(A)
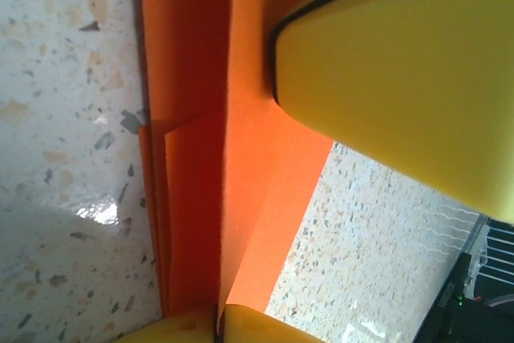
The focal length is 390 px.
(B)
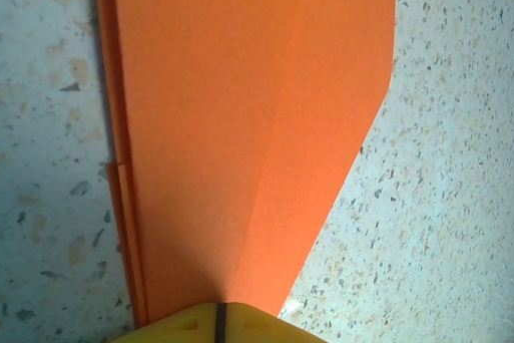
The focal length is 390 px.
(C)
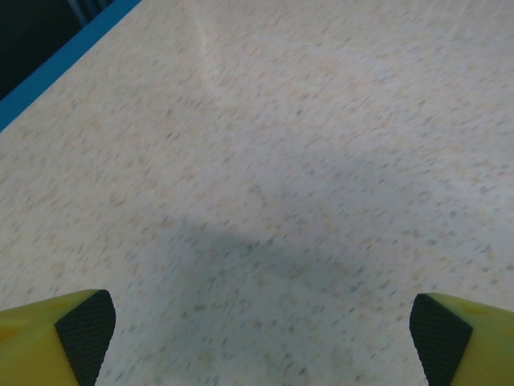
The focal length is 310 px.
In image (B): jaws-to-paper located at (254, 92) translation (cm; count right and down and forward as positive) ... [+0.7, -5.1, +2.0]
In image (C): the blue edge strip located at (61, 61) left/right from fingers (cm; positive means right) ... -20.3
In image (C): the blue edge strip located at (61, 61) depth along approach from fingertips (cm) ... 26.6
